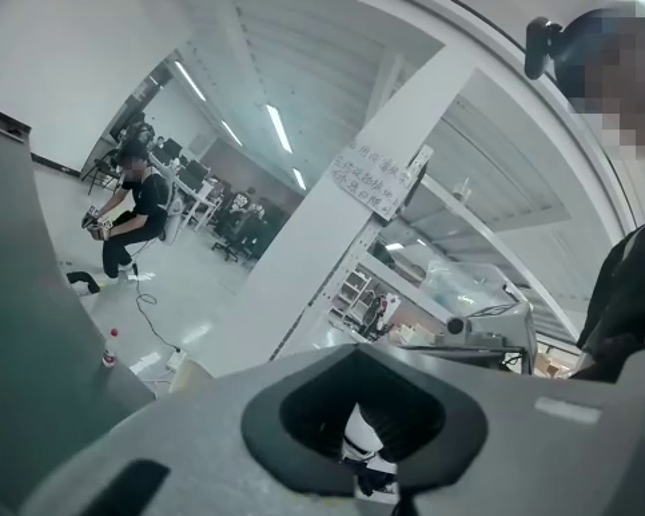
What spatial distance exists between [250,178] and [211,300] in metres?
3.190

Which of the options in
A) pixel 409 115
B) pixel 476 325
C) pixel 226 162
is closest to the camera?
pixel 476 325

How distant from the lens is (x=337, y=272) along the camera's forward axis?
0.739 meters

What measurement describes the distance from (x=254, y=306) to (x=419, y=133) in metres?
0.896

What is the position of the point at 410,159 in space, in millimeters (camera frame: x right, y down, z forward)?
(334, -380, 677)

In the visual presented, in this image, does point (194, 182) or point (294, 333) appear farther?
point (194, 182)

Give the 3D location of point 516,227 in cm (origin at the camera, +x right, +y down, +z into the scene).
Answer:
(200.0, -29.5, 152.7)

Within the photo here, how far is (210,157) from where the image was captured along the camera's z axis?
14.649 feet

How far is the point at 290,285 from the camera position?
66.7cm

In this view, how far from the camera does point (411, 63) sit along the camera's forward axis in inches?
40.46

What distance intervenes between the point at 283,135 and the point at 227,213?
7.590 feet

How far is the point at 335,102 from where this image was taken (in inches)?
80.94

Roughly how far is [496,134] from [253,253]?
4.770m

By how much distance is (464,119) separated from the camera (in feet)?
3.911

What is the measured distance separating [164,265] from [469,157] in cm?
377.3

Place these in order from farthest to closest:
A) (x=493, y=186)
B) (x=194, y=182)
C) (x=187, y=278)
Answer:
(x=194, y=182)
(x=187, y=278)
(x=493, y=186)

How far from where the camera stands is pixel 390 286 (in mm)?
765

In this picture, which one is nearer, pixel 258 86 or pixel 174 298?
pixel 174 298

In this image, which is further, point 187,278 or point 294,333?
point 187,278

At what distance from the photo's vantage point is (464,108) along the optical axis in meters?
1.107

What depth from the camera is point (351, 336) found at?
1.173m

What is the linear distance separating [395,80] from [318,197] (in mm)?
1528

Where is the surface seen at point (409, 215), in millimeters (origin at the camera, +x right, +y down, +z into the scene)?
(550, -268, 1189)
